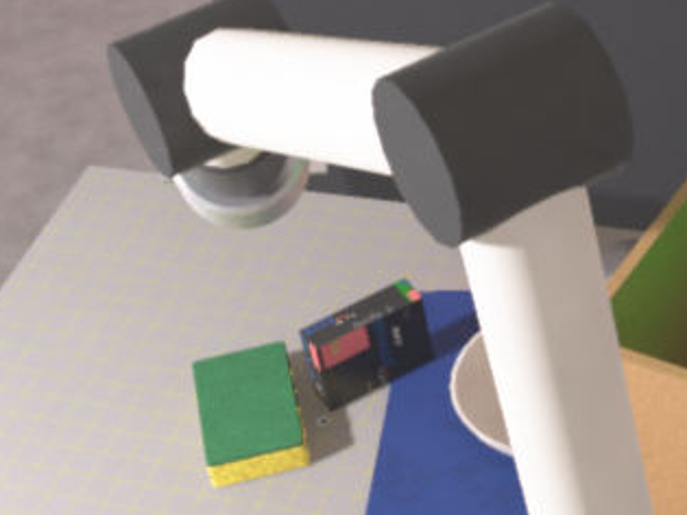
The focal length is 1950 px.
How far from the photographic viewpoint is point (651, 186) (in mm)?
1955

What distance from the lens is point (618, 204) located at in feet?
6.522

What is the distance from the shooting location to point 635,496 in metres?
0.860

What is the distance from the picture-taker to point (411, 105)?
2.436ft

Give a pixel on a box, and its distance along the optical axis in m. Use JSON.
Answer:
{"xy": [367, 345], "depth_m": 1.482}

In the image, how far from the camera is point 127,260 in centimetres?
168.5

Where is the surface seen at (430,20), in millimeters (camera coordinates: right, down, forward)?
(85, -231, 1918)

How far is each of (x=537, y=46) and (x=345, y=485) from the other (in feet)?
2.426

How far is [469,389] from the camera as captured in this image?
1.456 metres

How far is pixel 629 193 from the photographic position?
6.471 feet

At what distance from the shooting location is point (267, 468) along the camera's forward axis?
146.0 cm

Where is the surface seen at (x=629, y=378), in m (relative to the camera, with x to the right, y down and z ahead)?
(0.175, 0.074, 1.188)

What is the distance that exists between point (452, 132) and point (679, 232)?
0.580m
